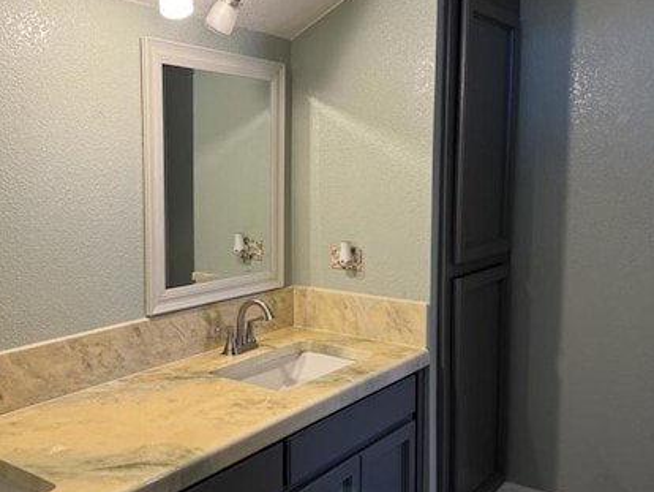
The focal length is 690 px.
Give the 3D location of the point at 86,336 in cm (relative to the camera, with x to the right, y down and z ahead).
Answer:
(-69, 26, 193)

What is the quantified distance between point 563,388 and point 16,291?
209 centimetres

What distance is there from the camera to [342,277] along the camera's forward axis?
102 inches

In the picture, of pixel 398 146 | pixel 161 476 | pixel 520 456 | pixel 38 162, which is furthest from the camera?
pixel 520 456

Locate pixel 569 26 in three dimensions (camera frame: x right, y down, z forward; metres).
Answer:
(0.91, -0.83, 2.69)

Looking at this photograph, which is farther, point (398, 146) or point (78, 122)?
point (398, 146)

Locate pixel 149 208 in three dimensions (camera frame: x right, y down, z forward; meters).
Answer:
(-0.55, -0.12, 2.10)

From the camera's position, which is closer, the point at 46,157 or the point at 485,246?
the point at 46,157

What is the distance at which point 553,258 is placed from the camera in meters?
2.79

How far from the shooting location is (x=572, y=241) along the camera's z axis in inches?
108

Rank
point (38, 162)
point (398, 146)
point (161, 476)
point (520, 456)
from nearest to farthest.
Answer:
1. point (161, 476)
2. point (38, 162)
3. point (398, 146)
4. point (520, 456)

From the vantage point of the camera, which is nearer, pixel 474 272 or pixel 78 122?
pixel 78 122

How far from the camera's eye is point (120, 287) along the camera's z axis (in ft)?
6.68

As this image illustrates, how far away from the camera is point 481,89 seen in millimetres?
2488

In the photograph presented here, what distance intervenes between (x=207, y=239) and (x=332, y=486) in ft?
2.99

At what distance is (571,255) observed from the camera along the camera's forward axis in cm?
275

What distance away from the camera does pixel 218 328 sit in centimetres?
238

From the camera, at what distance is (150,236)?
2.11 meters

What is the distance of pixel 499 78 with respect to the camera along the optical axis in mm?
2628

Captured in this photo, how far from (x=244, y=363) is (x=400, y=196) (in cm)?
77

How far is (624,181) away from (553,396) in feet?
2.89

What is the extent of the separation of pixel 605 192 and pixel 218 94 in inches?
58.0

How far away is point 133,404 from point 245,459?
38cm
